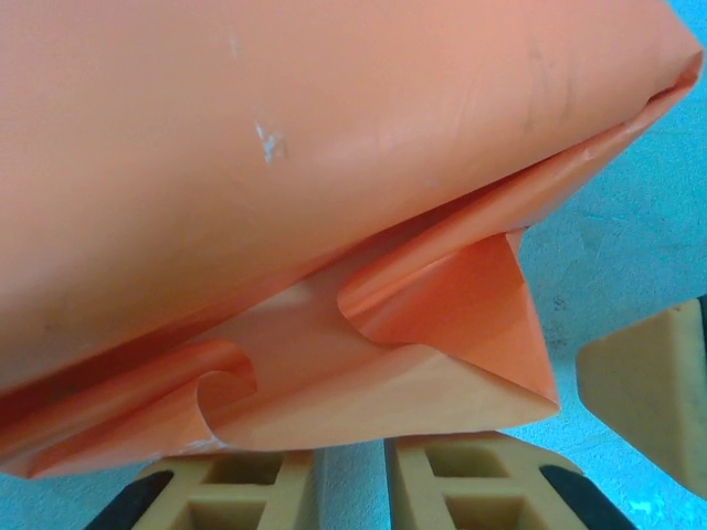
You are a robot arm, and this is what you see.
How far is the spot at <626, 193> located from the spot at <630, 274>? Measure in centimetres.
3.0 centimetres
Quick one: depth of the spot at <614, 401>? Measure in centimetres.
9.4 centimetres
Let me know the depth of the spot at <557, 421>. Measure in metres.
0.126 metres
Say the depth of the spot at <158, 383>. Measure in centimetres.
6.9 centimetres
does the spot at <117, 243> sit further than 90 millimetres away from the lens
no
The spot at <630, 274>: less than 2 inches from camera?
no
